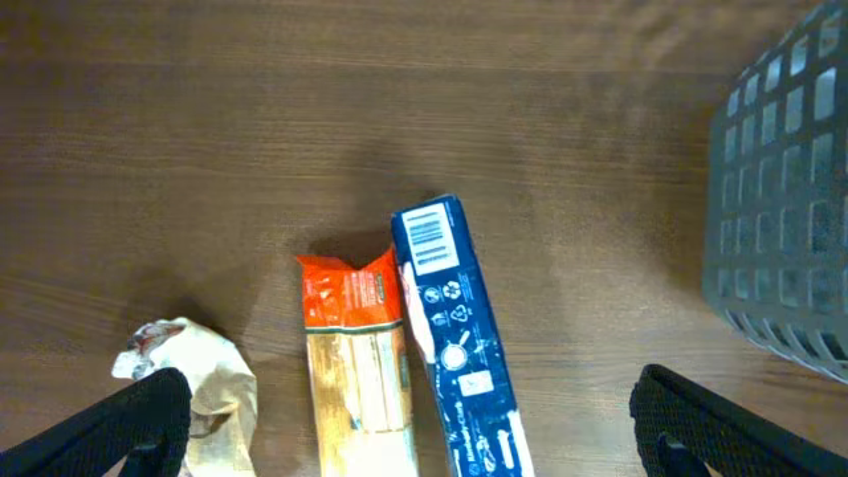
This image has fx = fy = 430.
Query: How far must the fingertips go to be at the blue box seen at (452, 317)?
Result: 207 mm
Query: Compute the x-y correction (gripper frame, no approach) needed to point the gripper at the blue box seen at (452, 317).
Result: 19 mm right, 108 mm down
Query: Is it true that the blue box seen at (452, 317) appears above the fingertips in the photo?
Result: yes
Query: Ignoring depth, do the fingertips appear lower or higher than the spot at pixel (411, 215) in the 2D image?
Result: lower
